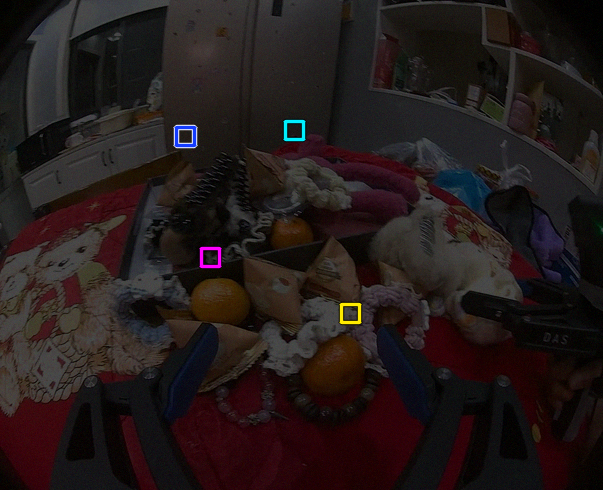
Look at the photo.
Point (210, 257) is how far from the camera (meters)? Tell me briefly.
Measured from the camera, point (210, 257) is 0.192 meters away.
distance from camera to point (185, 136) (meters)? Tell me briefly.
The range from the camera to point (185, 136) is 0.927 meters.
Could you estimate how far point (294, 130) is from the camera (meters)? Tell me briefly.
The photo places point (294, 130) at a depth of 1.119 meters.
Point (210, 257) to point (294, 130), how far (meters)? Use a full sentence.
A string stretched from point (210, 257) to point (294, 130) would measure 1.167 meters.
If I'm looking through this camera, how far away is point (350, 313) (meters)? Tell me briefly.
In camera coordinates, point (350, 313) has a depth of 0.128 meters.
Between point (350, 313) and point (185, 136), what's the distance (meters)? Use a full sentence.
Point (185, 136) lies at a distance from point (350, 313) of about 1.175 meters.
